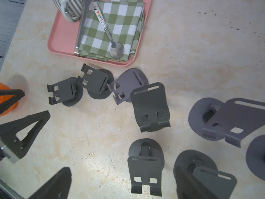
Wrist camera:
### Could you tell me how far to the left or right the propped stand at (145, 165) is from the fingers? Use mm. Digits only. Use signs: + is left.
-37

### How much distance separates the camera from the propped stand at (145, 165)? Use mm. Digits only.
192

